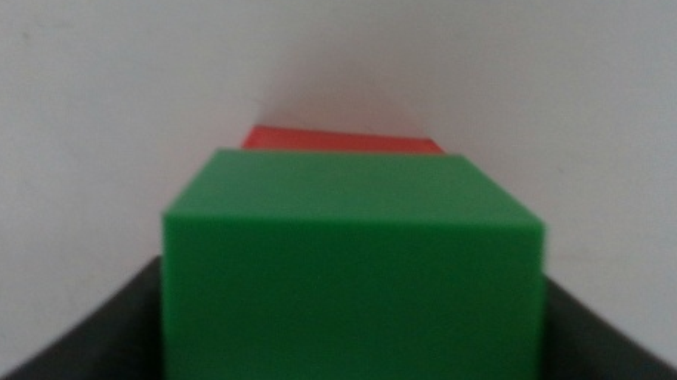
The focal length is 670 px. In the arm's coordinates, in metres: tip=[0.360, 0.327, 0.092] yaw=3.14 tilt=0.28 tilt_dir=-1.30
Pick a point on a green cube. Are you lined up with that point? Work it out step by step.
Green cube: pixel (352, 293)
Going straight down, the gripper lands at: (336, 307)
Offset right in the image ≈ 0.002 m
Offset up in the image ≈ 0.011 m
Image right, in the arm's axes = (cos(yaw), sin(yaw)) = (cos(3.14), sin(3.14)) = (-1.000, 0.002)
Image up, in the arm's axes = (-sin(yaw), cos(yaw)) = (-0.002, -1.000)
Move = offset right × image right + offset up × image up = 0.002 × (-1.000, 0.002) + 0.011 × (-0.002, -1.000) = (-0.002, -0.011) m
New position = tip + move = (0.360, 0.327) + (-0.002, -0.011) = (0.358, 0.316) m
Distance to move = √((-0.002)² + (-0.011)²) = 0.011 m
Lined up (within 0.02 m)? 0.011 < 0.02, so yes
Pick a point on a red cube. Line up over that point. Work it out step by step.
Red cube: pixel (340, 141)
Going straight down, the gripper lands at: (336, 307)
Offset right in the image ≈ -0.001 m
Offset up in the image ≈ 0.023 m
Image right, in the arm's axes = (cos(yaw), sin(yaw)) = (cos(3.14), sin(3.14)) = (-1.000, 0.002)
Image up, in the arm's axes = (-sin(yaw), cos(yaw)) = (-0.002, -1.000)
Move = offset right × image right + offset up × image up = -0.001 × (-1.000, 0.002) + 0.023 × (-0.002, -1.000) = (0.001, -0.023) m
New position = tip + move = (0.360, 0.327) + (0.001, -0.023) = (0.361, 0.304) m
Distance to move = √(0.001² + (-0.023)²) = 0.023 m
Lined up before the move (within 0.02 m)? 0.023 ≥ 0.02, so no
